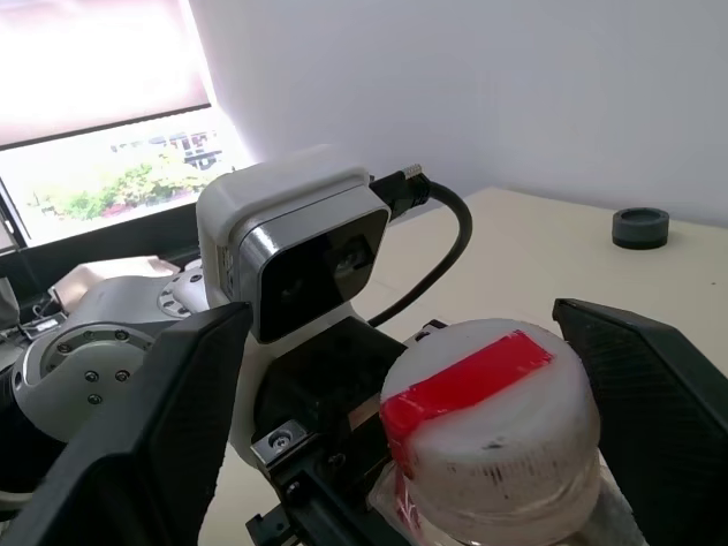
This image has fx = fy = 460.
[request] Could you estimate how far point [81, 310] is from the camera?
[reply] 7.9 inches
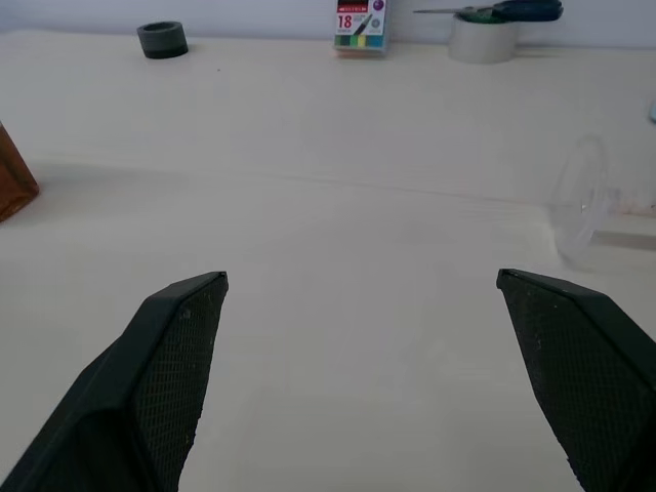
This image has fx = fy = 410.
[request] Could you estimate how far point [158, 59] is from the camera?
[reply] 23.3 inches
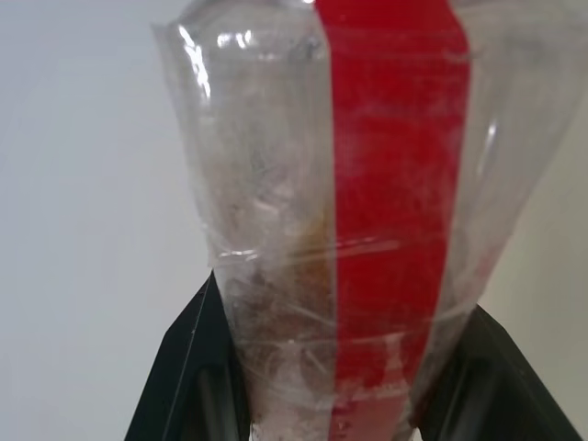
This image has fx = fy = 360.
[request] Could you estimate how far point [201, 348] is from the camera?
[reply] 2.5 inches
